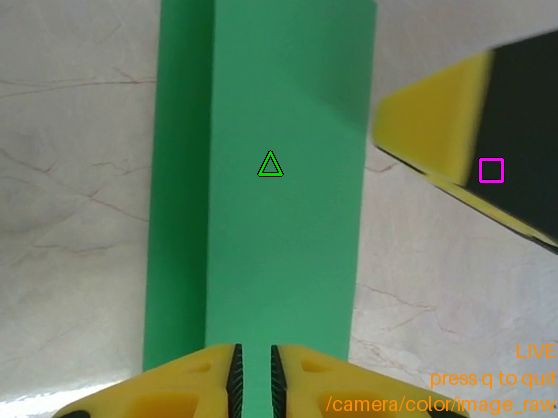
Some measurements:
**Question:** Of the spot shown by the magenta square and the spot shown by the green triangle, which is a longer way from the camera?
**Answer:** The spot shown by the green triangle

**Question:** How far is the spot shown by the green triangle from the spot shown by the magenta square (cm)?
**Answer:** 7.9 cm

